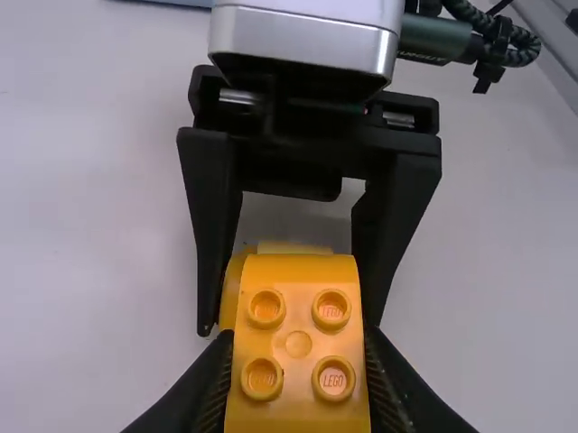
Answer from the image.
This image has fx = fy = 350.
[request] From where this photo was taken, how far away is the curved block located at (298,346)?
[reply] 86 millimetres
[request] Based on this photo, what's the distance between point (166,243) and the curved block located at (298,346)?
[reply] 124 millimetres
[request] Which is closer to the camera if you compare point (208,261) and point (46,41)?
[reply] Point (208,261)
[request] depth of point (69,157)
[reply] 220 millimetres
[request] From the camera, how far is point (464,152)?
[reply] 264 millimetres
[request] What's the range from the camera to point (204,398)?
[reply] 61 millimetres
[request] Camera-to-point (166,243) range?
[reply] 187 millimetres
